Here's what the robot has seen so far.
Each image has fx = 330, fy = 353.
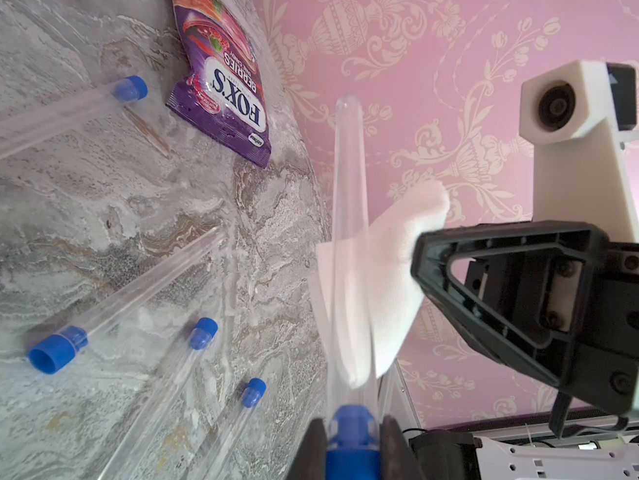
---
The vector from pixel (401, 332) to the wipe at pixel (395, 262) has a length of 1.0 inches.
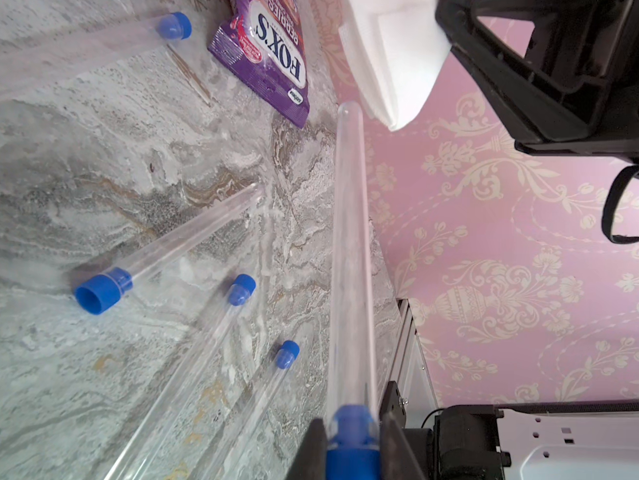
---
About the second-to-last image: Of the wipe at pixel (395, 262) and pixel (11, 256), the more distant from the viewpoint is pixel (11, 256).
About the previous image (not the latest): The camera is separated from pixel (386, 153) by 24.0 inches.
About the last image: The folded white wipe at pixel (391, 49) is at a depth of 5.1 inches.
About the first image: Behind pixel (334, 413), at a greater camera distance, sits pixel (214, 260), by 8.4 inches.
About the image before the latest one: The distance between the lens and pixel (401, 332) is 4.7 inches.
